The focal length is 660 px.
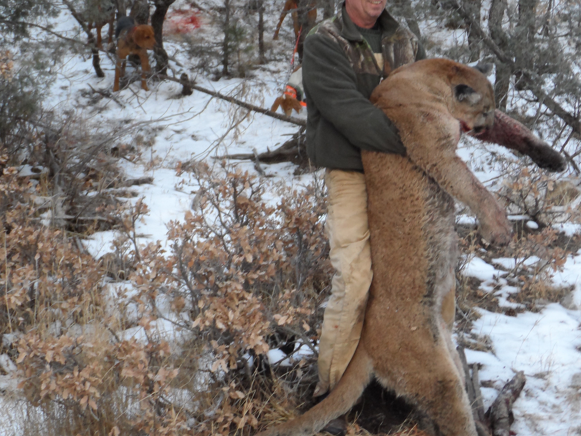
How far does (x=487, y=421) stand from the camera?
3.81 meters

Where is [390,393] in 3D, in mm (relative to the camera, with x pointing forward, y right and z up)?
(3846, 579, -1016)

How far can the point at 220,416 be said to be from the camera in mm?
3623

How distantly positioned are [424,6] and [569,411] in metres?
5.26

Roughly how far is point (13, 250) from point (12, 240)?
30cm

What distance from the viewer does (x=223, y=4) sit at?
46.0 ft

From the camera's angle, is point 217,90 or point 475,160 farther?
point 217,90

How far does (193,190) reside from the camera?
281 inches

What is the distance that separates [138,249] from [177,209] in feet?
7.14

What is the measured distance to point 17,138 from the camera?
6.99m

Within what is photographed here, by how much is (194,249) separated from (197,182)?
3778mm

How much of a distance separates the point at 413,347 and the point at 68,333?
2223mm

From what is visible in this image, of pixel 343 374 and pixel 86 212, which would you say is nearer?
pixel 343 374

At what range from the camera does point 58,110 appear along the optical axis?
951 cm

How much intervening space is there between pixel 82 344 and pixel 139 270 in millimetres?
570

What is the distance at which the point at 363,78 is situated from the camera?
11.9 ft

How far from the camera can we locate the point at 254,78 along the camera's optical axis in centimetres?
1093

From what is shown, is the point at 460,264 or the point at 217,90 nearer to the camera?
the point at 460,264

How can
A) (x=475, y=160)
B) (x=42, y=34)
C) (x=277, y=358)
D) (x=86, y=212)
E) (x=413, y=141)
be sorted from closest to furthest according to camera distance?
(x=413, y=141) < (x=277, y=358) < (x=86, y=212) < (x=475, y=160) < (x=42, y=34)

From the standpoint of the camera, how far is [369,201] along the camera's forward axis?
11.5 feet

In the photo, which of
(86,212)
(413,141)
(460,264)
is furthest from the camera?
(86,212)

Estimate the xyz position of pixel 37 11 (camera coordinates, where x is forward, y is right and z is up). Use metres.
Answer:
(7.12, -2.68, 2.19)

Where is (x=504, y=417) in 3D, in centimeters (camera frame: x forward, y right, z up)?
(374, 122, -113)
